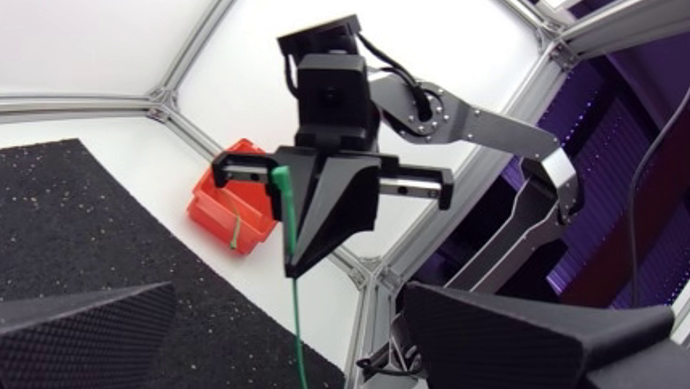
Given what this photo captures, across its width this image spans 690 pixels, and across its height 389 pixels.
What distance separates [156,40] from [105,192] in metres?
0.44

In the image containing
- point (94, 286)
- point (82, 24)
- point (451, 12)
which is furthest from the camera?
point (451, 12)

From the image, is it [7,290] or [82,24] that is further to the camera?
[82,24]

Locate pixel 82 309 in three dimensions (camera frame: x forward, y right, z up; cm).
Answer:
(5.4, -4.9, -2.2)

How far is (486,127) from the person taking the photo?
369 mm

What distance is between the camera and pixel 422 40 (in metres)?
0.78

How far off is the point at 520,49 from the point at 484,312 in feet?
2.86

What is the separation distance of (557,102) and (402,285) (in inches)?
88.20

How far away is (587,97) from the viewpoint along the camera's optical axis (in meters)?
2.28

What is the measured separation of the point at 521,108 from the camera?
0.75m

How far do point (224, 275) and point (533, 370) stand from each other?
1.763 feet

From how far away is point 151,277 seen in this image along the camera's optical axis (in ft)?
1.31

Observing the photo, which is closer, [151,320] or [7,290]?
[151,320]

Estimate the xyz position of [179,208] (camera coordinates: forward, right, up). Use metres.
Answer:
(0.593, -0.289, -0.024)

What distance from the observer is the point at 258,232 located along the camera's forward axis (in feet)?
1.87

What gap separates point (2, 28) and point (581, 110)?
3081 millimetres

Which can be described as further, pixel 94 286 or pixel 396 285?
pixel 396 285

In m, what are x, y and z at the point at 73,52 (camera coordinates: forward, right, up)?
(0.494, -0.486, 0.268)

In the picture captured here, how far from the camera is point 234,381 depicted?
358 millimetres

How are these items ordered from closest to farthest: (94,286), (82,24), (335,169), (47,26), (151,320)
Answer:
(151,320) < (335,169) < (94,286) < (47,26) < (82,24)

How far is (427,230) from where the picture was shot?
824 mm

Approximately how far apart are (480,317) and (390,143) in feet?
2.56

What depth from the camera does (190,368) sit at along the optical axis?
0.33 meters
